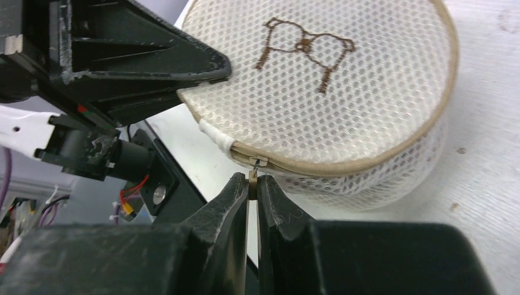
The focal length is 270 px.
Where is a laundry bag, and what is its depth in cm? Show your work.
Pixel: (325, 110)
Endpoints: (186, 105), (447, 105)
Apparent size = 447 - 186 = 261 px
Real size ≈ 13.8 cm
Depth = focal length * real size / apparent size = 270 * 13.8 / 261 = 14.3 cm
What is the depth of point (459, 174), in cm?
19.7
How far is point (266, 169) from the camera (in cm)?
14.0
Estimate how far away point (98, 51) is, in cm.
13.8
